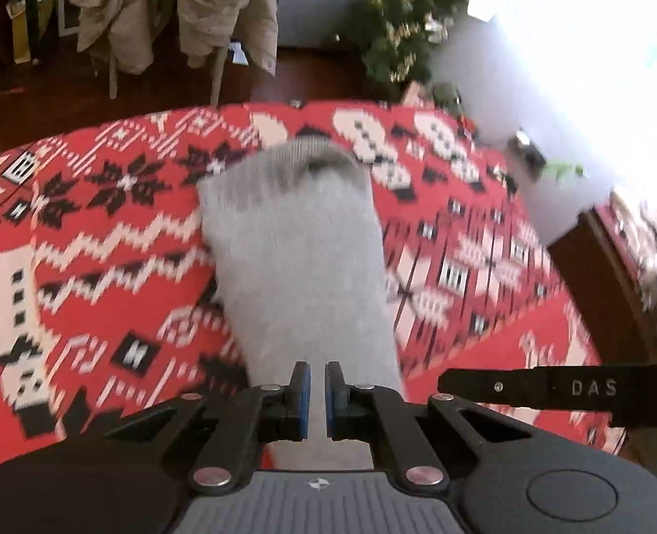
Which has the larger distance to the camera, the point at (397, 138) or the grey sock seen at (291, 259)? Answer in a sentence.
Comparing how far the point at (397, 138) and the grey sock seen at (291, 259) are from the camera, the farther is the point at (397, 138).
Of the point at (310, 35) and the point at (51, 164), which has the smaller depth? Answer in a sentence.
Between the point at (310, 35) and the point at (51, 164), the lens is nearest to the point at (51, 164).
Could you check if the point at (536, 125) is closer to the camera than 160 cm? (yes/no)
yes
